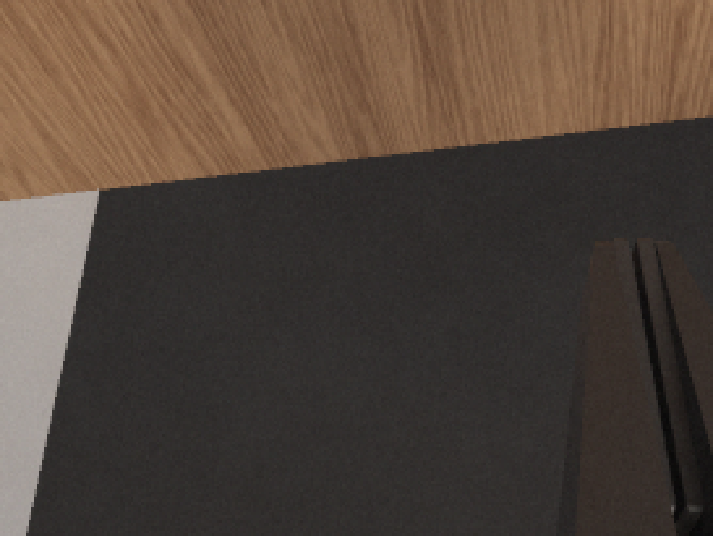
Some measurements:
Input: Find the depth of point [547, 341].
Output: 65.0 centimeters
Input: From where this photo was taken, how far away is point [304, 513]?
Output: 63.1 centimeters
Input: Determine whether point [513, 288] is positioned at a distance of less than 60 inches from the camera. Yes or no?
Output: yes
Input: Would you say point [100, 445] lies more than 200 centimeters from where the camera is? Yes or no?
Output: no
